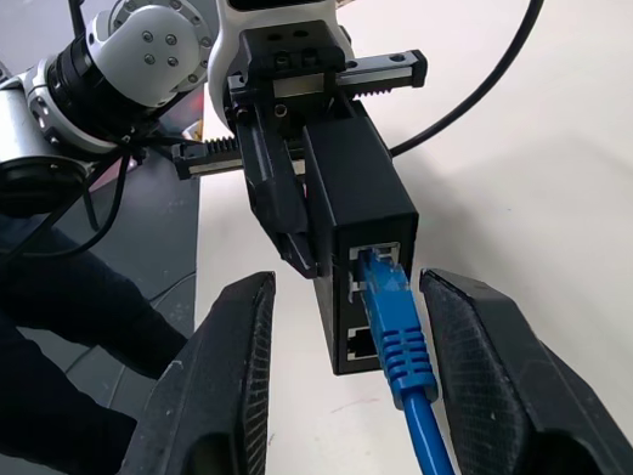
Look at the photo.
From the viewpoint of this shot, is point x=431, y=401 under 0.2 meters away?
yes
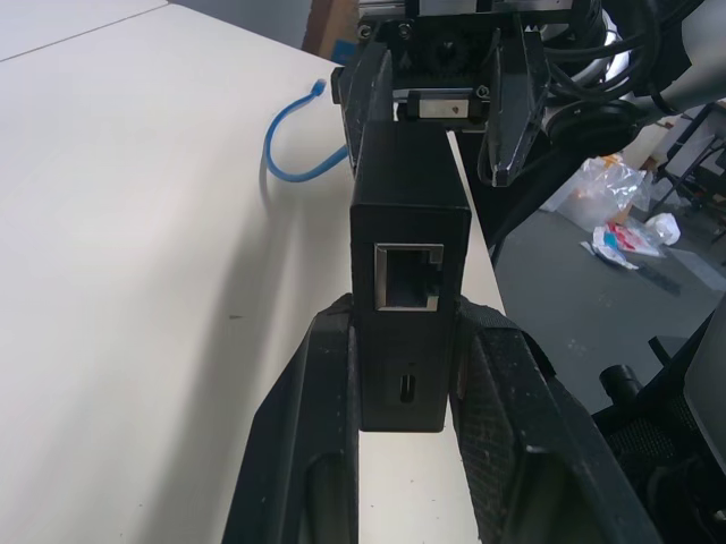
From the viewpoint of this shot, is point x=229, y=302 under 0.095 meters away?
no
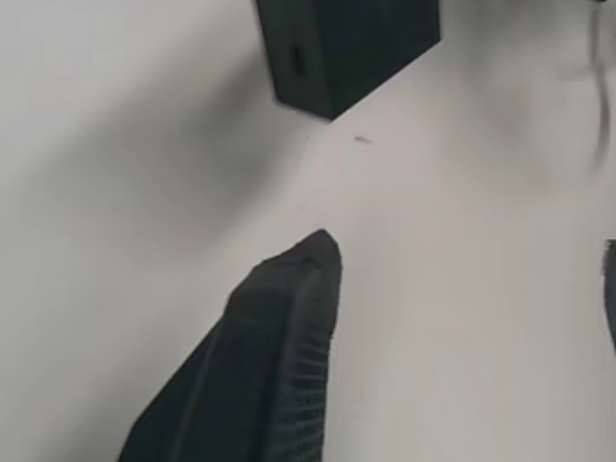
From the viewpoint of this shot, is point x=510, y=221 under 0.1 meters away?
no
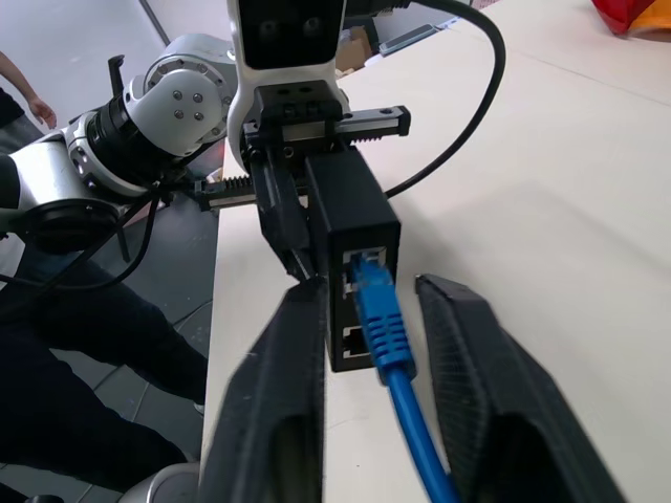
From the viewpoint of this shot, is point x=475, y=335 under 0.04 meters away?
no
